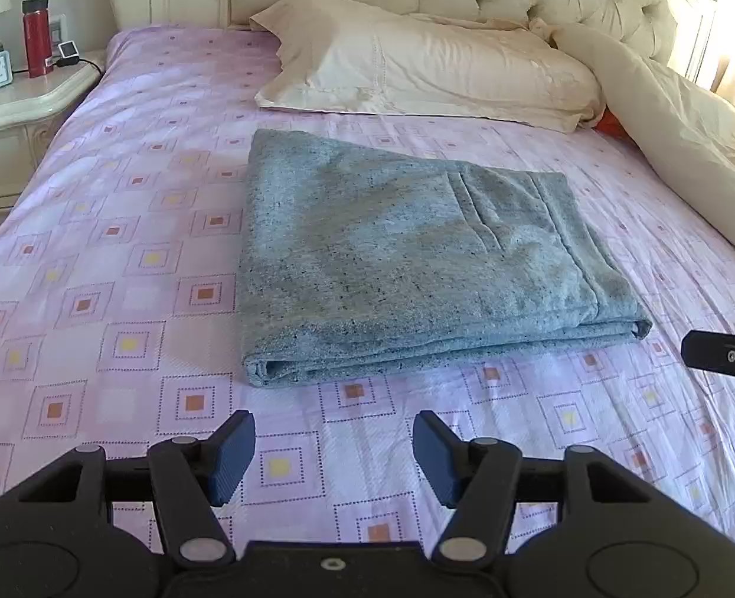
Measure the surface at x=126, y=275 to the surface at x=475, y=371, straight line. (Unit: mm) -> 240
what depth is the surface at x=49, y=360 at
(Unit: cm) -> 21.0
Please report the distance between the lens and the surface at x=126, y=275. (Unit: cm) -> 27.6
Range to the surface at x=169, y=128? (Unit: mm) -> 465
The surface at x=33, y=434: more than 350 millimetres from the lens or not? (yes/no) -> No
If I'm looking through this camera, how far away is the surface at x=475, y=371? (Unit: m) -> 0.260
